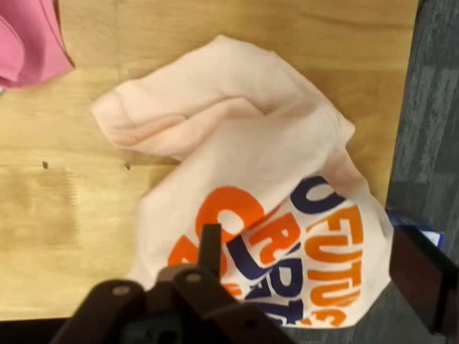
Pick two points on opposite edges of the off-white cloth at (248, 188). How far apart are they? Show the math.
Physical size ≈ 16.9 cm
Edges: (136, 213), (354, 165)
Size in pixels = √((354 - 136)² + (213 - 165)²) = 223 px
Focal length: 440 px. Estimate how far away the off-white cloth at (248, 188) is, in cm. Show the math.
Distance from the camera = focal length × physical size / size in pixels = 440 × 16.9 / 223 = 33.3 cm
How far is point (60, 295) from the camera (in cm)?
40.7
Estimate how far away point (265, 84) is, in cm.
33.8
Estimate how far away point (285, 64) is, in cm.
34.0
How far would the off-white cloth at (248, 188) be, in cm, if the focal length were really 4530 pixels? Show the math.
Distance from the camera = focal length × physical size / size in pixels = 4530 × 16.9 / 223 = 343.3 cm
